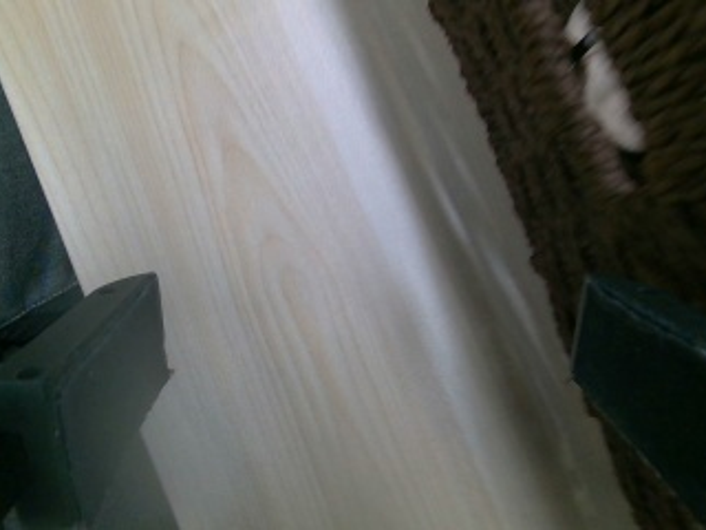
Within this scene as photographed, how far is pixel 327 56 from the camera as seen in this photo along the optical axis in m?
0.18

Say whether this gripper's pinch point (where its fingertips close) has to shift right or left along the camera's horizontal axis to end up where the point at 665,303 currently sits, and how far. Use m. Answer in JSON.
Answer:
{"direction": "right", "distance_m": 0.048}

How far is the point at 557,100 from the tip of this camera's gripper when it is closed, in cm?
6.8

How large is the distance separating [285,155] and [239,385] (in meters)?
0.09

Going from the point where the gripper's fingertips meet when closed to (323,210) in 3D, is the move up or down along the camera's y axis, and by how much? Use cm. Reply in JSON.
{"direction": "up", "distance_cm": 2.6}

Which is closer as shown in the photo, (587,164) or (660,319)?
(660,319)

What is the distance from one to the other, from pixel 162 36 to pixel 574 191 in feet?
0.51

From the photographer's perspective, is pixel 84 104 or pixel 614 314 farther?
pixel 84 104

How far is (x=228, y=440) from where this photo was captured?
0.17 metres

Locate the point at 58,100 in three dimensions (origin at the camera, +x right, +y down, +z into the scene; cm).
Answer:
(-11.2, -6.2, 17.4)

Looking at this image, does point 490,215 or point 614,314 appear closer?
point 614,314

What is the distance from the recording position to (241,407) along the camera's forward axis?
6.78 inches

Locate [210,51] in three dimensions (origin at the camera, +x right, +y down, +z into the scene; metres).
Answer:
(-0.054, -0.080, 0.177)

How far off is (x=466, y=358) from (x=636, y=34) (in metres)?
0.12

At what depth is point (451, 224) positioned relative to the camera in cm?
17.8

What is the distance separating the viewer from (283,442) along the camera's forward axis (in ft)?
0.57

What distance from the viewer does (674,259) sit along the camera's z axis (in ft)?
0.33

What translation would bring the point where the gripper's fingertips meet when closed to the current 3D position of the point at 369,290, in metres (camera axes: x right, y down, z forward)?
(0.004, 0.003, 0.063)

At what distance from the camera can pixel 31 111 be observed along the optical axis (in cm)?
17.3

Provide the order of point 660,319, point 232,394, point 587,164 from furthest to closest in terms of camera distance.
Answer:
point 232,394 → point 587,164 → point 660,319

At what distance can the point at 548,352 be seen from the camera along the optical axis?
0.18 m

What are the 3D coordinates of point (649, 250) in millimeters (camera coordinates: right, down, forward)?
(64, -3, 107)

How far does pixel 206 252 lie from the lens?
174 millimetres

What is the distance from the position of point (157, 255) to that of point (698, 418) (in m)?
0.16

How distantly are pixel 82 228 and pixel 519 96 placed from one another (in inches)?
6.14

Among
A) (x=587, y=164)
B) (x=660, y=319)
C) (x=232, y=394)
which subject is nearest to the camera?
(x=660, y=319)

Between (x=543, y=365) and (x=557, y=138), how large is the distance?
0.09 meters
